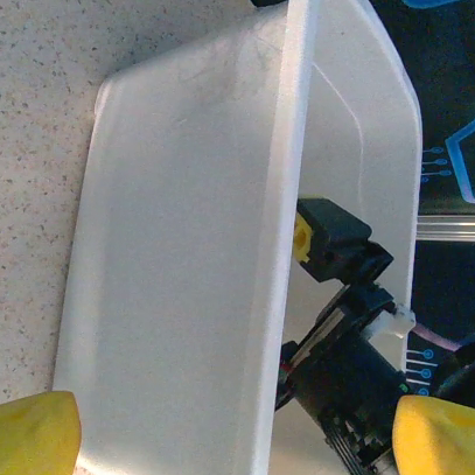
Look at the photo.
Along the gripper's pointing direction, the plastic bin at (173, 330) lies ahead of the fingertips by 5.0 in.
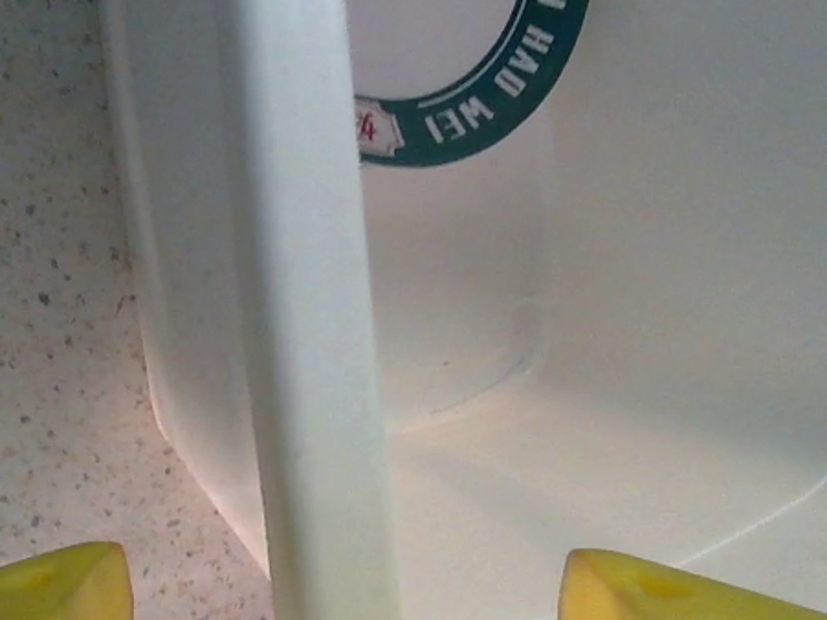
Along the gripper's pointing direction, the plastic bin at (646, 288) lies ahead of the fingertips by 7.9 in.
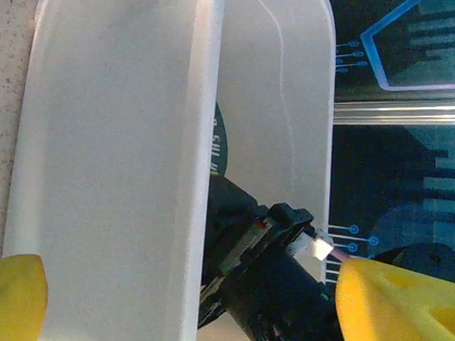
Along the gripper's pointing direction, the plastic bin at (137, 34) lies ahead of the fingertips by 7.2 in.
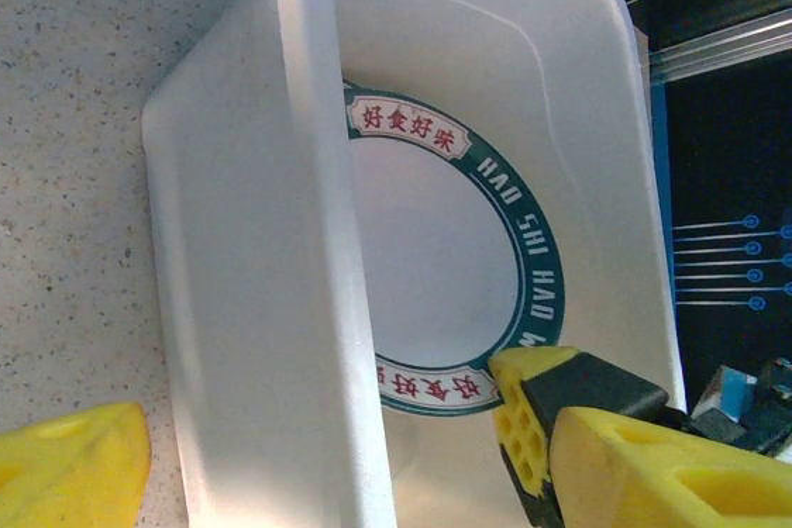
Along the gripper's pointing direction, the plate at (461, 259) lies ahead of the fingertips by 8.1 in.
